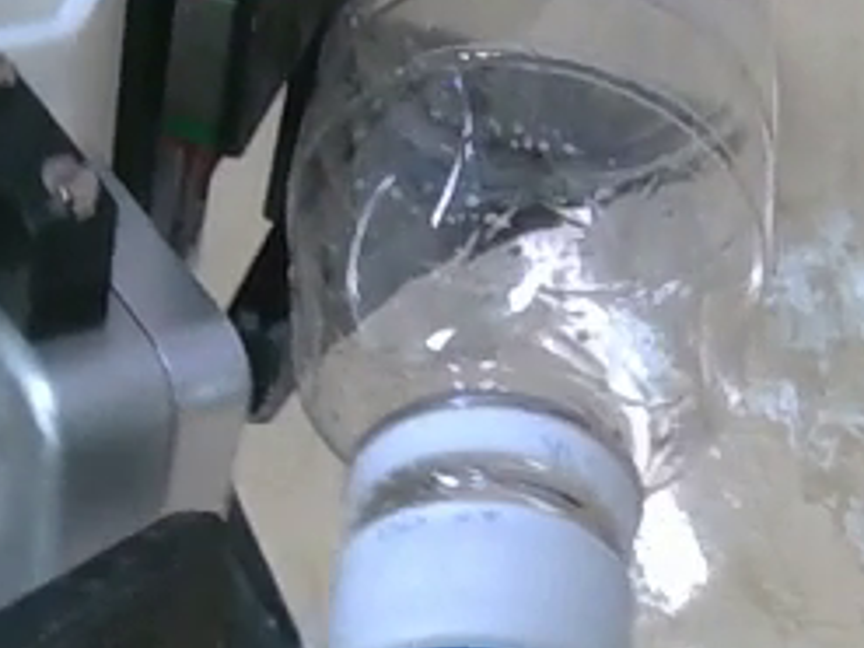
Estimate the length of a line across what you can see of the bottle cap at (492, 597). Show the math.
Actual span ≈ 2.8 cm
Opposite edges: (338, 581), (630, 612)
Apparent span = √((630 − 338)² + (612 − 581)²) = 294 px
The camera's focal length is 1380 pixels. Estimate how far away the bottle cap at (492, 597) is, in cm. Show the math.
Distance = focal length × actual span ÷ apparent span = 1380 × 2.8 ÷ 294 = 13.1 cm
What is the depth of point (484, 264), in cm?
15.8
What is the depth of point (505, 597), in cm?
12.6
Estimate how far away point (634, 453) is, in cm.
15.3
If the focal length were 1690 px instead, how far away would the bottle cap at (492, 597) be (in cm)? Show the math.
Distance = focal length × actual span ÷ apparent span = 1690 × 2.8 ÷ 294 = 16.1 cm
